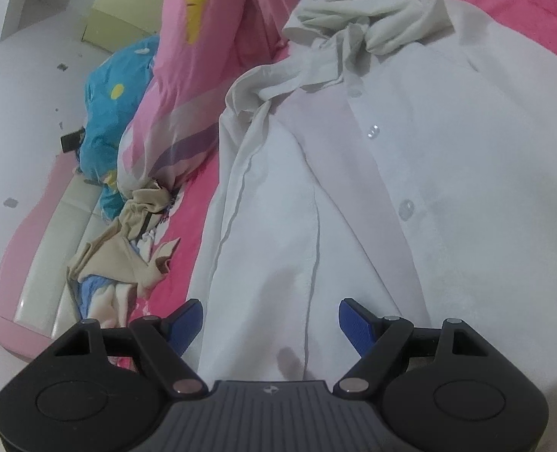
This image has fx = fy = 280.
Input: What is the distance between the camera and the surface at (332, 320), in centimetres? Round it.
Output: around 16 cm
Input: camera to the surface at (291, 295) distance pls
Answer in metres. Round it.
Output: around 0.20 m
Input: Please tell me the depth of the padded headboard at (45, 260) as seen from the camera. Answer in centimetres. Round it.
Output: around 92 cm
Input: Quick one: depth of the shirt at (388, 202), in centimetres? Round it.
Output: around 16 cm
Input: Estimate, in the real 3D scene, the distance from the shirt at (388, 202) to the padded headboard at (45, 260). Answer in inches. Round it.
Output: around 52 in
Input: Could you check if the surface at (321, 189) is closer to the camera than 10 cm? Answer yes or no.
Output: no
